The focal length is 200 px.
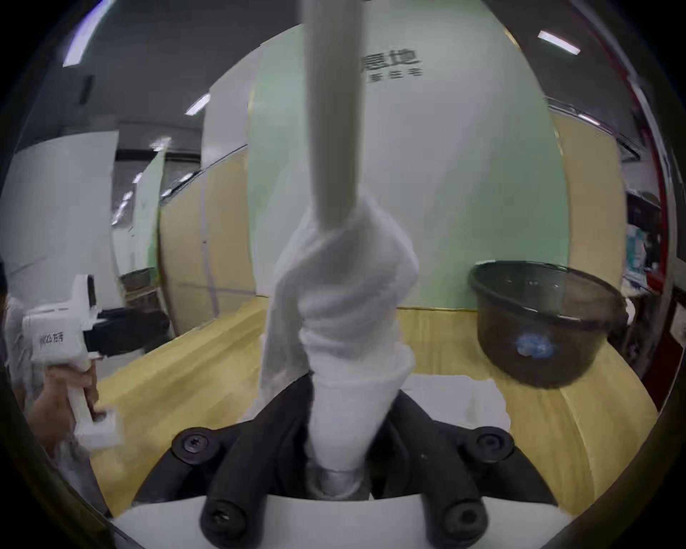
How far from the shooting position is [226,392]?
0.942 ft

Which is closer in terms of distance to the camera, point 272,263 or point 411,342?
point 411,342

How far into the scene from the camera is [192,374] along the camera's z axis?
322mm

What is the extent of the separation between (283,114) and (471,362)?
94.8 centimetres

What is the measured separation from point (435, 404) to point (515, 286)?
0.40 meters

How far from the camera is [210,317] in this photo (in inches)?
43.01

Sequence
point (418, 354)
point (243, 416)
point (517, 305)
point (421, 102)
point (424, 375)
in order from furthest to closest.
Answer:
point (421, 102)
point (418, 354)
point (424, 375)
point (243, 416)
point (517, 305)

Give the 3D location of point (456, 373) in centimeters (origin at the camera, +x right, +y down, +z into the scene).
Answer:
(19.5, 17.0, 28.9)

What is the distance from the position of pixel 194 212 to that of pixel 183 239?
0.862 feet

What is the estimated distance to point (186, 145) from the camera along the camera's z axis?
11.308 feet

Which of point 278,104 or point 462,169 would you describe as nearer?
point 462,169

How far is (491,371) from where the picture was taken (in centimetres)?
26.7

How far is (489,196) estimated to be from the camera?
1.373ft

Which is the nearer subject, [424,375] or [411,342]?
[424,375]

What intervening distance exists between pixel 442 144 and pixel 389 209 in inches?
9.63

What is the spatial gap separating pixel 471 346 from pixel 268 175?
0.82m

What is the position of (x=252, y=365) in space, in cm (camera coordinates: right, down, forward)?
(-18.7, 18.8, 36.8)

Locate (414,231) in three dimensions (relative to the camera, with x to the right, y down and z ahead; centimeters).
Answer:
(19.7, -12.0, 52.5)

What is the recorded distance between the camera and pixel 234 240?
0.82m

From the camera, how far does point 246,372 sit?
34.4 cm

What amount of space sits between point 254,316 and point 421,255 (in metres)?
0.55

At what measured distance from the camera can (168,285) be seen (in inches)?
55.09

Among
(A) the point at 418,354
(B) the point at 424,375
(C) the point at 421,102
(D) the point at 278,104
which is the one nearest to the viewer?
(B) the point at 424,375
